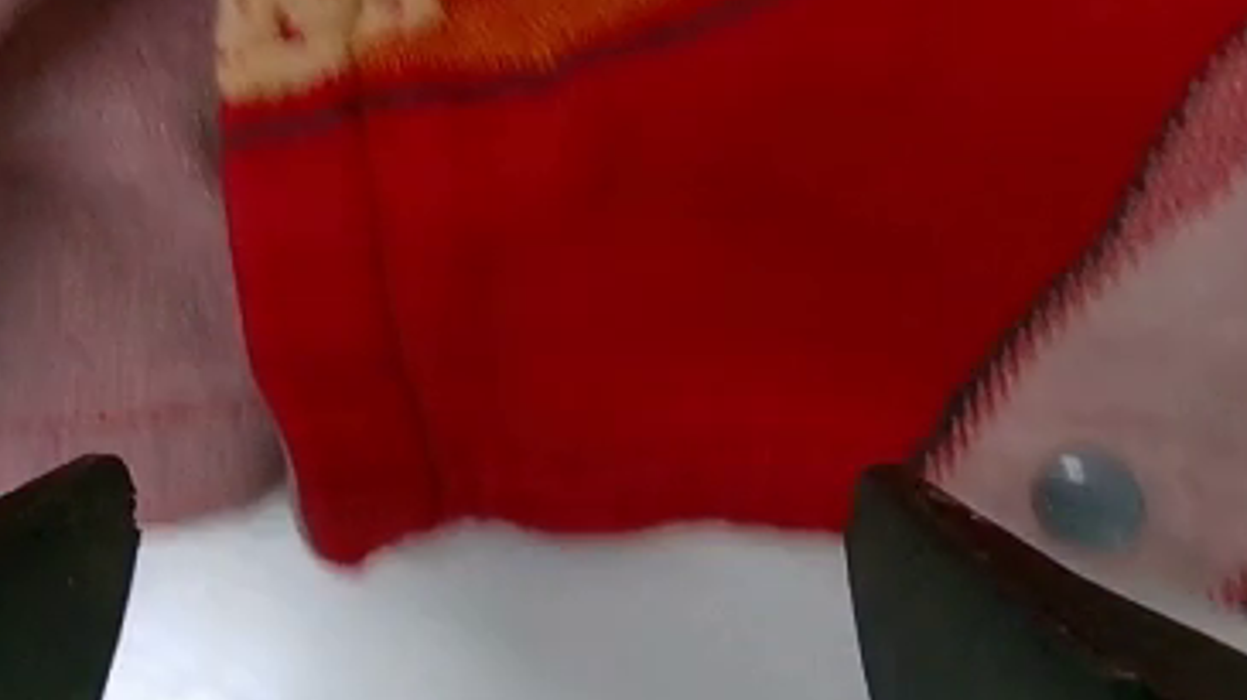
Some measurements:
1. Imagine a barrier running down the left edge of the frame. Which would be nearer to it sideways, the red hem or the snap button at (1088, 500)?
The red hem
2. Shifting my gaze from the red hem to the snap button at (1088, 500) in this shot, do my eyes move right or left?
Right
